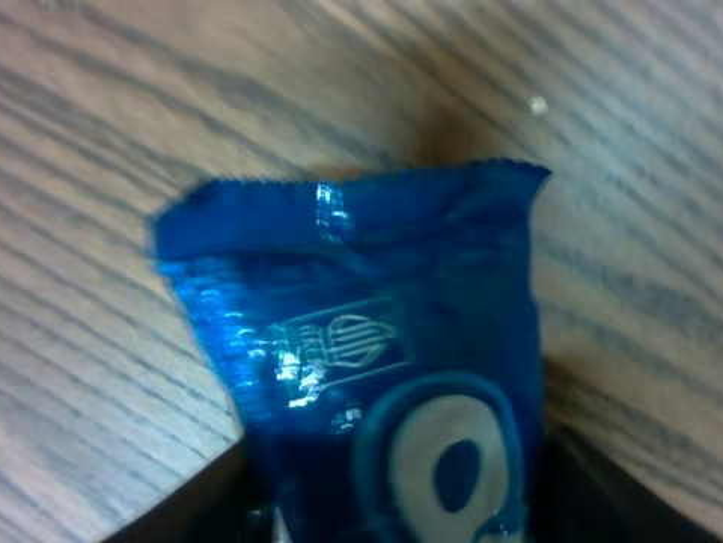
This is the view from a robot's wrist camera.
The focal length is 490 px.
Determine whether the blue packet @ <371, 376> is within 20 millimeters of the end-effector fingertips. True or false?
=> False.
